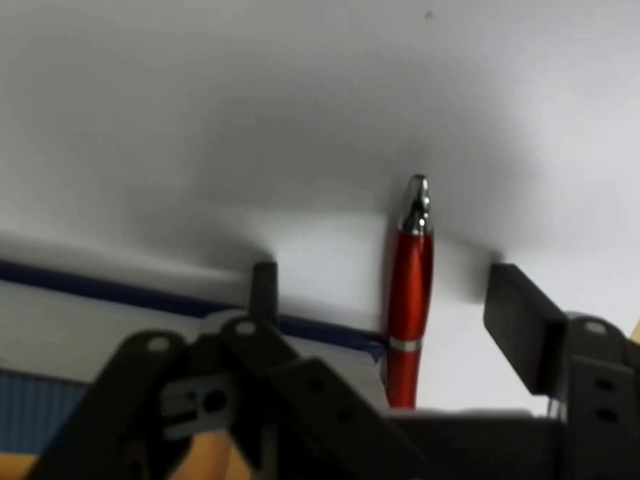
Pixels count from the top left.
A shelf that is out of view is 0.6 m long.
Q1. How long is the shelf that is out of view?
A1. 0.6 m

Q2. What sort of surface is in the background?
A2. A plain white surface

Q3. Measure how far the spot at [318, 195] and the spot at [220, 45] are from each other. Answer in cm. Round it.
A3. 5 cm

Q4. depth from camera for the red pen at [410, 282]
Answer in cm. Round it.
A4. 16 cm

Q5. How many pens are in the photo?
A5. There is one pen.

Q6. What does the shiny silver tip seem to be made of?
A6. It seems to be made of metal, or plastic with a metallic finish.

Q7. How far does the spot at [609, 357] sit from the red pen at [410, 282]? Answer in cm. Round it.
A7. 6 cm

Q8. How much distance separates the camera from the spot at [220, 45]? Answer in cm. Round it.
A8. 13 cm

